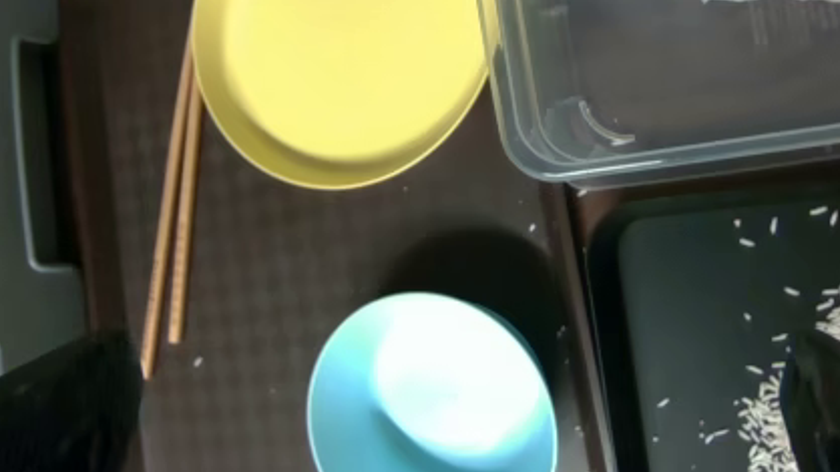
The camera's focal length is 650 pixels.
How far away from the viewer does the wooden chopstick @ 187,89 sit? Roughly is fine. 40 centimetres
fingertips to the light-blue bowl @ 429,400 under 13 centimetres? Return a boolean. False
In order to align with the round yellow plate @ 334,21, should the arm translate left or right? Left
The round yellow plate — how far ahead of the fingertips along the approach axis? Roughly is fine. 29 centimetres
How much do the fingers need to go left or right to get in line with the wooden chopstick @ 187,89? Roughly is fine. 16 centimetres left
